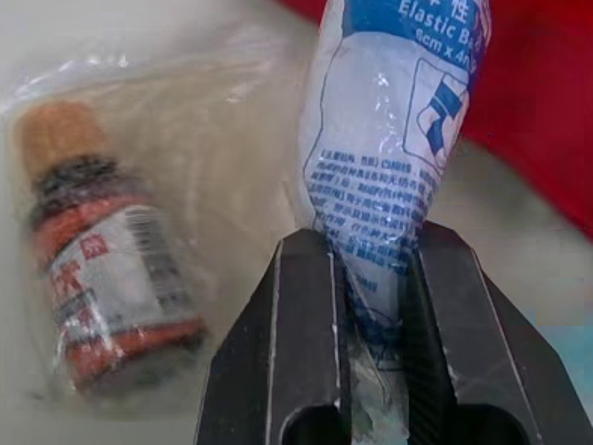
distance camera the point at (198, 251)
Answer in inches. approximately 5 in
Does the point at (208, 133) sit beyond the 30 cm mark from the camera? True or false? false
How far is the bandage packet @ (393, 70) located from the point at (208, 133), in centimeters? approximately 7 cm
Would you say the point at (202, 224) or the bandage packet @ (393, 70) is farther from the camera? the point at (202, 224)
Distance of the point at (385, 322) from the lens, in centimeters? approximately 8 cm
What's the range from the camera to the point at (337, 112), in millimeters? approximately 83 mm
